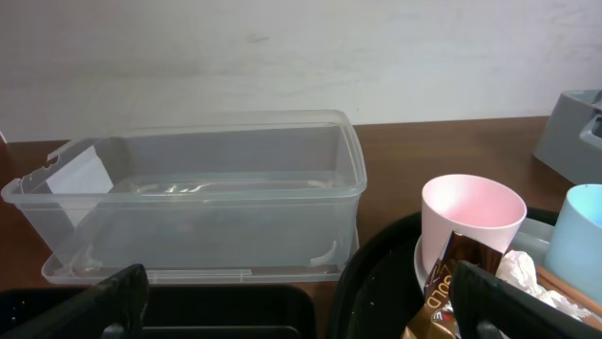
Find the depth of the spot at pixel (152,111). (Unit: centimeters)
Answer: The camera is 60.0 cm from the spot at pixel (152,111).
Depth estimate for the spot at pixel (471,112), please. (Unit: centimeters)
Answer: About 62.8 cm.
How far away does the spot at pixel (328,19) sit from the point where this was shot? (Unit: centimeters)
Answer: Somewhere near 53.1 cm.
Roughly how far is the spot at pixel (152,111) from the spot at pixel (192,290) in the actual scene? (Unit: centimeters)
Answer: approx 45.7 cm
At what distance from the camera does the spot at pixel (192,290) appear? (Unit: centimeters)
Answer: Somewhere near 24.7 cm.
